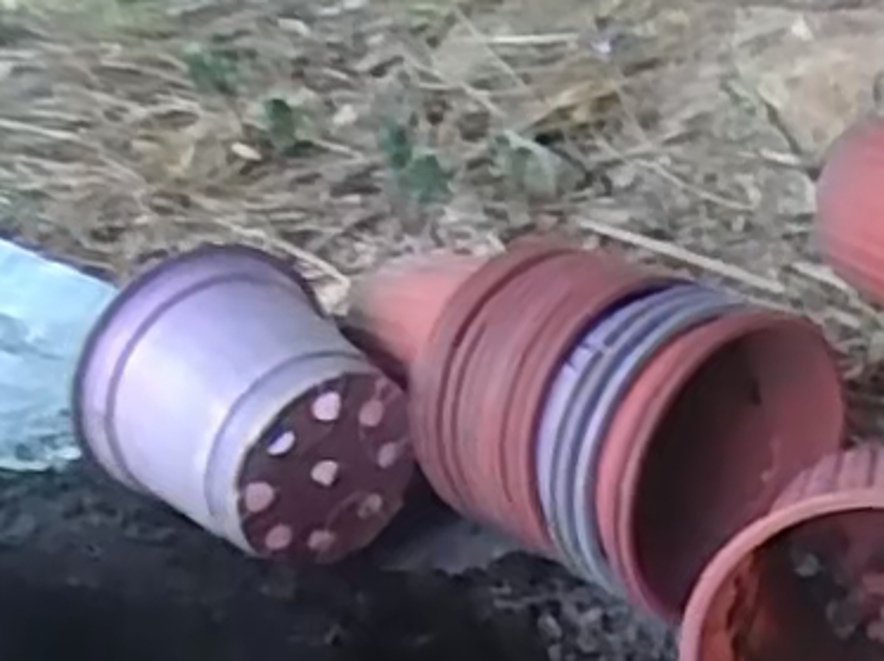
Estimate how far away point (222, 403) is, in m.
0.83
